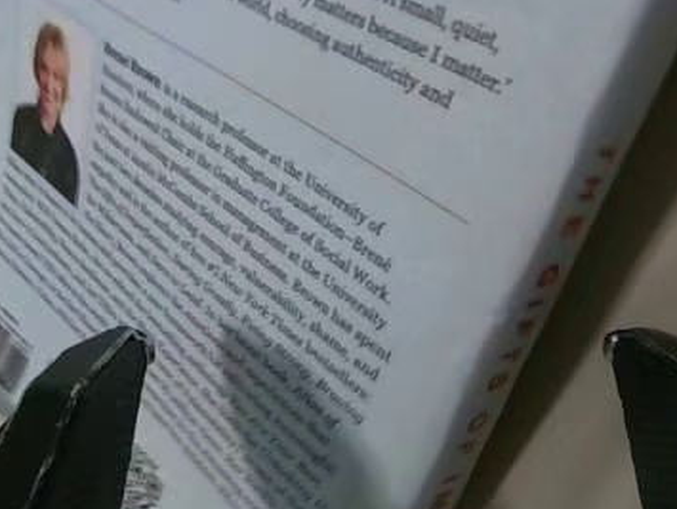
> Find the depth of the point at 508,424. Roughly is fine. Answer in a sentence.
From where the picture was taken, the point at 508,424 is about 0.12 meters away.
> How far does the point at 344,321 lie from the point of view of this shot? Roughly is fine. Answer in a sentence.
Measured from the camera, the point at 344,321 is 0.11 meters away.
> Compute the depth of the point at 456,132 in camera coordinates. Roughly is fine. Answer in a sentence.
Relative to the camera, the point at 456,132 sits at a depth of 0.09 meters.
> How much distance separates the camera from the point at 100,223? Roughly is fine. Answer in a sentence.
The depth at the point at 100,223 is 0.16 meters.
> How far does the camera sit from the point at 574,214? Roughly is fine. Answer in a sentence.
The range from the camera to the point at 574,214 is 0.09 meters.
